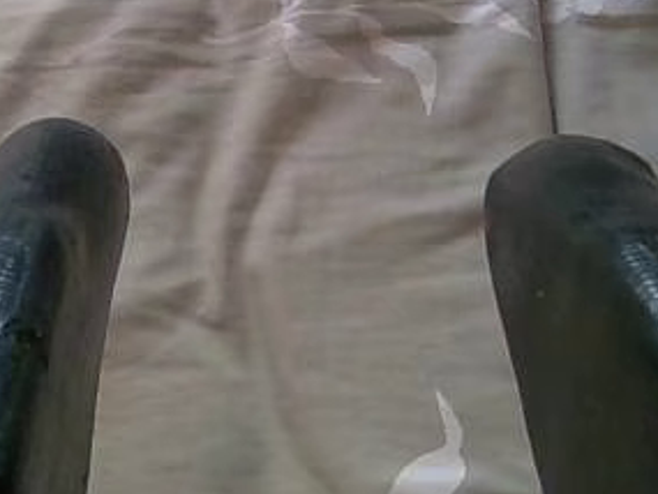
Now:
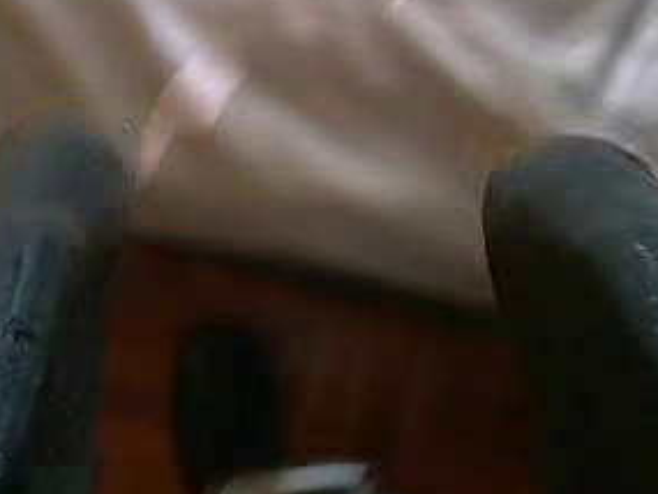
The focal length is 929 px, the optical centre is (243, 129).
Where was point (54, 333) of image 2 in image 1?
on the gripper
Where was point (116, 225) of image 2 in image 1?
on the gripper
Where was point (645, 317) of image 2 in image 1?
on the gripper
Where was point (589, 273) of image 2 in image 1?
on the gripper
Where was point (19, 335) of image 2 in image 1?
on the gripper
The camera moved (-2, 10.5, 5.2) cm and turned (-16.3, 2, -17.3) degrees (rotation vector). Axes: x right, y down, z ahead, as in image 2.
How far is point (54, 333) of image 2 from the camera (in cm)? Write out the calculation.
Same point in image 1: it moves with the camera, so can't triangulate
Estimated depth ≈ 6.5 cm
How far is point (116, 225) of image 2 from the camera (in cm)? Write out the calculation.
Same point in image 1: it moves with the camera, so can't triangulate
Estimated depth ≈ 8.9 cm
